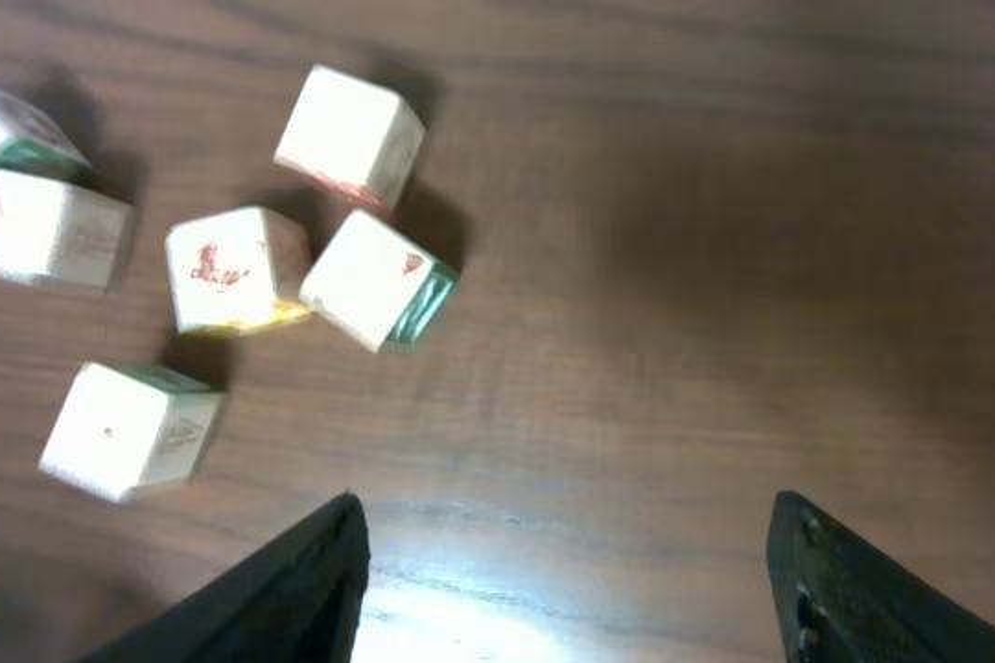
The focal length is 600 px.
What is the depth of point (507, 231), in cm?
20.6
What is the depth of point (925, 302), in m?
0.194
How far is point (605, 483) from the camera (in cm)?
19.7
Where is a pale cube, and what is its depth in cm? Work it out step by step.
Location: (140, 411)
Opposite edges: (103, 496), (158, 367)
Apparent size = sqrt((158 - 103)^2 + (496 - 367)^2) = 140 px
True size ≈ 4.2 cm
Depth = focal length * true size / apparent size = 600 * 4.2 / 140 = 18.0 cm
